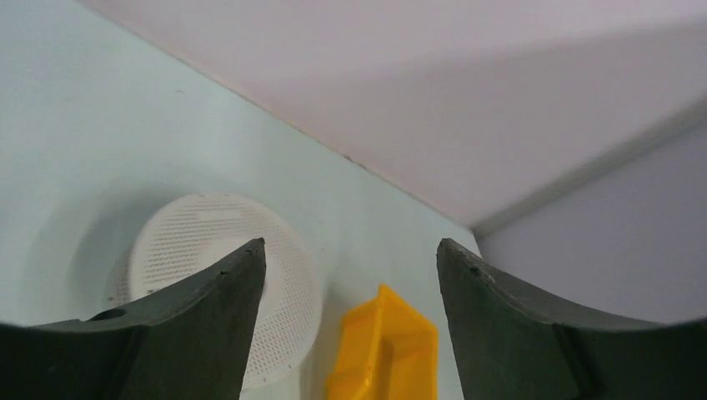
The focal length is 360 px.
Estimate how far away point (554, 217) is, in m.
0.96
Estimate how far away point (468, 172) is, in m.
0.88
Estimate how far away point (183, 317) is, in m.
0.08
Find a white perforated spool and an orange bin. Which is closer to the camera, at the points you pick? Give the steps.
White perforated spool: at (204, 224), depth ≈ 34.9 cm
Orange bin: at (386, 360), depth ≈ 51.9 cm
Comparison: 34.9 < 51.9
Closer: white perforated spool
